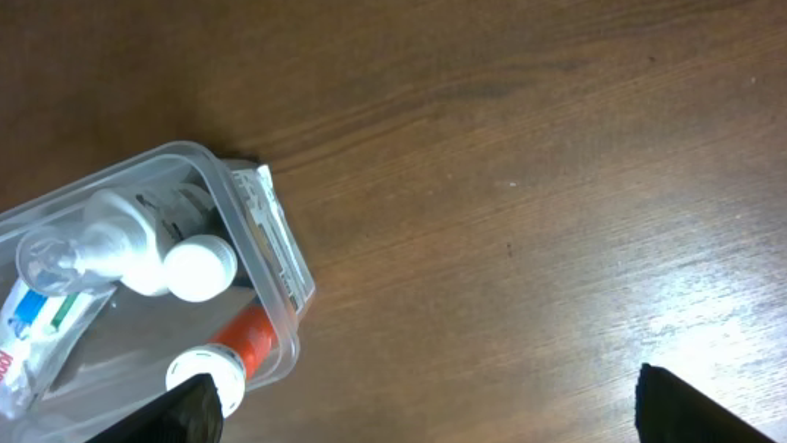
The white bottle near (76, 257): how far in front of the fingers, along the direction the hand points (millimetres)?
117 mm
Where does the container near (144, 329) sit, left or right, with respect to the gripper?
left
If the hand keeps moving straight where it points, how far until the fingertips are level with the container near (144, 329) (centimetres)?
21.9 cm
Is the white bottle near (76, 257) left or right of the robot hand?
left
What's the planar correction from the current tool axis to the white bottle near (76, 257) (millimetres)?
left 152 mm, down 31 mm
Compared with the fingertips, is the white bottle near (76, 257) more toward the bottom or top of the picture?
top
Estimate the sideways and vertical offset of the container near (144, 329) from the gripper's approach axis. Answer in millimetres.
left 201 mm, down 148 mm
